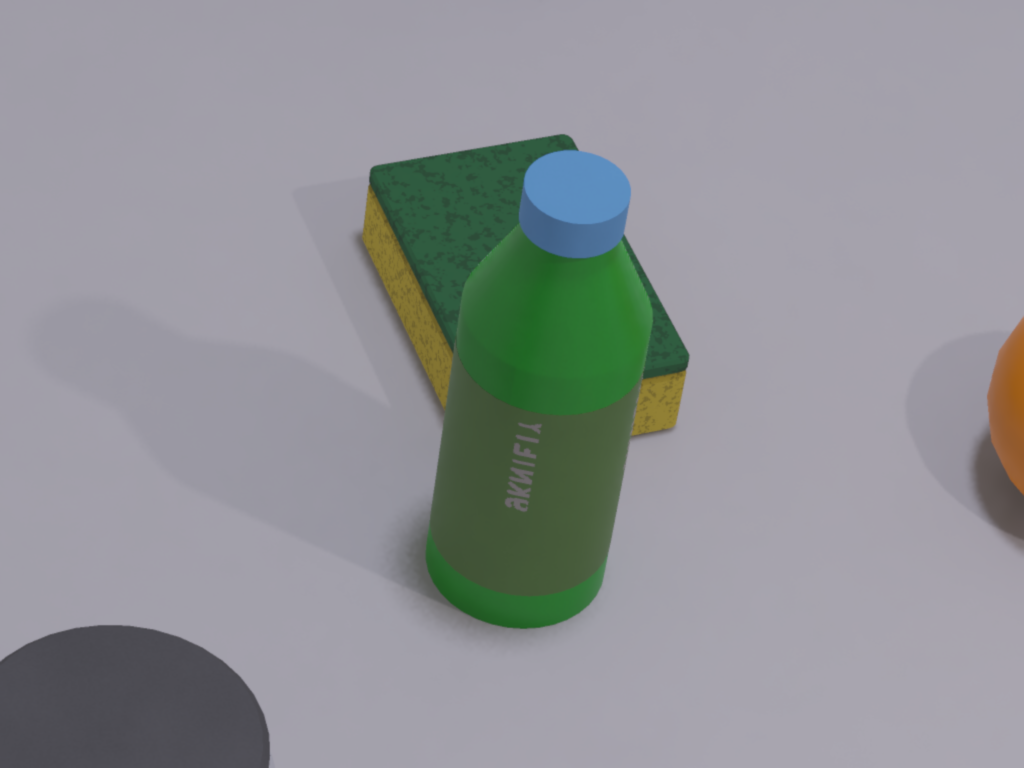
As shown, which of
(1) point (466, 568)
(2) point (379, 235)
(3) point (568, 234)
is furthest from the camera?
(2) point (379, 235)

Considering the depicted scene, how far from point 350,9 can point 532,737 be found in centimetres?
32.8

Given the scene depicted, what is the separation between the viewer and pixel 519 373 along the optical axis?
3.715ft

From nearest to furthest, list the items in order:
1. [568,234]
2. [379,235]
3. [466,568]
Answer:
[568,234] → [466,568] → [379,235]

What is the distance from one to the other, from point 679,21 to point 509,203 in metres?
0.154

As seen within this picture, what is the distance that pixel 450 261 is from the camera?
1.268 meters

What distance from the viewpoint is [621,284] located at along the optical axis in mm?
1130

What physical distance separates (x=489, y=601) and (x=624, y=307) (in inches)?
4.59

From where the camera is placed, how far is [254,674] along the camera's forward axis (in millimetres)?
1183

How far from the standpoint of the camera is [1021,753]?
119.5 centimetres

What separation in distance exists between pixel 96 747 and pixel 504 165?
34.0 cm

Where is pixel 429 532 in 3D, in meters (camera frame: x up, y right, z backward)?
(-0.045, -0.025, -1.214)

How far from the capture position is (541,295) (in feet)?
3.684

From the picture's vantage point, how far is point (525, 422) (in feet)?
3.755

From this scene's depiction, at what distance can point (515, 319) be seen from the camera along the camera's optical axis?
1128 mm

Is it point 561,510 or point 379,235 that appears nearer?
point 561,510

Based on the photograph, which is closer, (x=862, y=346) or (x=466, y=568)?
(x=466, y=568)

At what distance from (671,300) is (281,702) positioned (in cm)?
21.8

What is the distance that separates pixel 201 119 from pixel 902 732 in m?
0.331

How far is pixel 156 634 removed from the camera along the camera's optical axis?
3.449 ft

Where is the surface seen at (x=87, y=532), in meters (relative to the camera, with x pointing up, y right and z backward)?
(-0.045, -0.128, -1.215)

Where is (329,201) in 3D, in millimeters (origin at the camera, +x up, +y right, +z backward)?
(60, -60, -1329)
